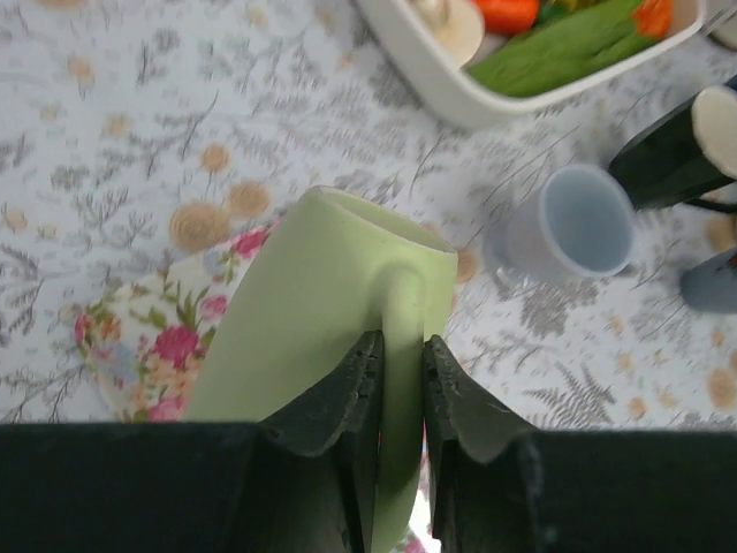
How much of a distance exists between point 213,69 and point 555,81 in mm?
287

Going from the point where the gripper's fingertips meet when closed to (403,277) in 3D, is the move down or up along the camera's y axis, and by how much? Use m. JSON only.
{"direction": "up", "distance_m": 0.020}

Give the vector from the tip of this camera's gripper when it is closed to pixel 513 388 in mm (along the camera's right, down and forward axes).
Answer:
(109, 72, 251)

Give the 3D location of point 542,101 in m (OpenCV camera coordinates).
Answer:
(0.136, -0.136, 0.376)

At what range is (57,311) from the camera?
0.32 metres

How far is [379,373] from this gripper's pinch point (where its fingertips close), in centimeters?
3.4

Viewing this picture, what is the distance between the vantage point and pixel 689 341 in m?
0.47

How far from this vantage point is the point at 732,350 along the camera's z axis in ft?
1.59

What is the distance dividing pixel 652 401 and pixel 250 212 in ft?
1.29

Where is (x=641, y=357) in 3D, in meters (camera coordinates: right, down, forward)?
(0.259, 0.077, 0.447)

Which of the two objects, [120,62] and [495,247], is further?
[495,247]

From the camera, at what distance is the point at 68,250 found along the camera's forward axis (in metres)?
0.33

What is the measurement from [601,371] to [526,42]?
0.30 meters

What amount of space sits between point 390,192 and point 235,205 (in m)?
0.12

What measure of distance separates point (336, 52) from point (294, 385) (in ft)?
1.19

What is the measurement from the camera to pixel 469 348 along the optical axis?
1.304 ft

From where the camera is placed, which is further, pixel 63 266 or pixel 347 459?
pixel 63 266

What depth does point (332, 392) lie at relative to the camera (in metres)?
0.10

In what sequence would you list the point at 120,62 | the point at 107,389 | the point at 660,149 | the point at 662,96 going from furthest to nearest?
1. the point at 662,96
2. the point at 660,149
3. the point at 120,62
4. the point at 107,389

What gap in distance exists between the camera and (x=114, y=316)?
0.33m

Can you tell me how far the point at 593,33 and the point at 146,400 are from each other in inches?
18.44

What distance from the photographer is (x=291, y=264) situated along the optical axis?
0.15 m

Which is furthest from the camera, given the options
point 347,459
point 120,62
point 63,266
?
point 120,62

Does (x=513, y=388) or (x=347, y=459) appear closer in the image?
(x=347, y=459)

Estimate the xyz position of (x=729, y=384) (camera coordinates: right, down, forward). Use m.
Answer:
(0.369, 0.110, 0.472)

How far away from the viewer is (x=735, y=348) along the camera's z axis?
48.7cm

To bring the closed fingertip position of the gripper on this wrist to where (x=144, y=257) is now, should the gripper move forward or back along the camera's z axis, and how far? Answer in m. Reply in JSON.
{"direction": "forward", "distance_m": 0.195}
